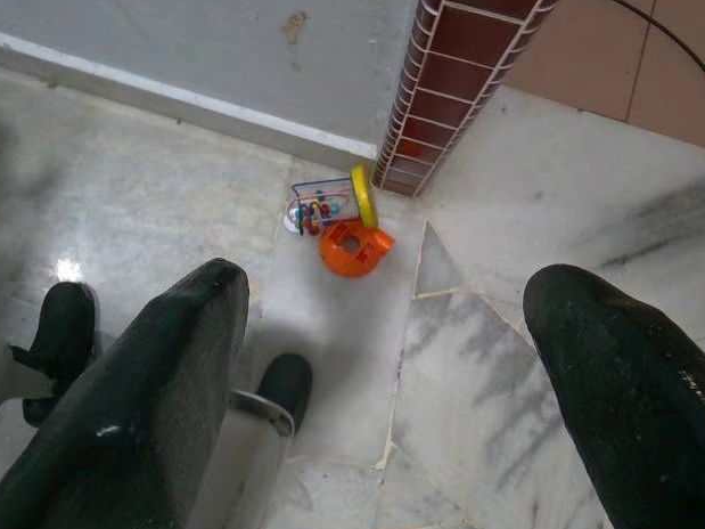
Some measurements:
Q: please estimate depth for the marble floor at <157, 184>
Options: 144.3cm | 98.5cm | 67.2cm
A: 67.2cm
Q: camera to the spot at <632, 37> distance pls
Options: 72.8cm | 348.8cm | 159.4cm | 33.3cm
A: 72.8cm
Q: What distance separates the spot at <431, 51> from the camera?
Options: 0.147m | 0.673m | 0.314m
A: 0.314m
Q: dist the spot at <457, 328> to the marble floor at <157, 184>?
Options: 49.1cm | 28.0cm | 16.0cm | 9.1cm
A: 49.1cm
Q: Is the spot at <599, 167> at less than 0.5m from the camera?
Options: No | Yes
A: No
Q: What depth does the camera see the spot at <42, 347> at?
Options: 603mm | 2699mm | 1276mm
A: 603mm
